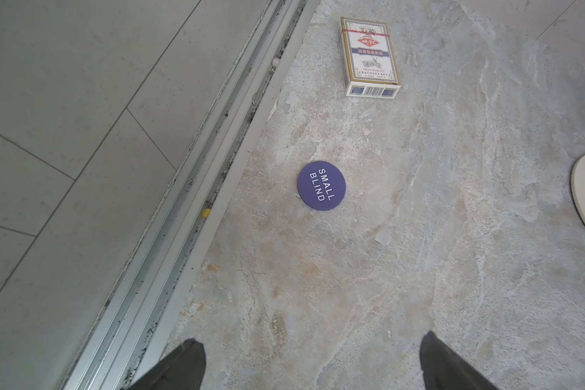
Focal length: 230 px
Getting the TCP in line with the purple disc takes 7 mm to the right and 14 mm up.
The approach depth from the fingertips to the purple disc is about 148 mm.
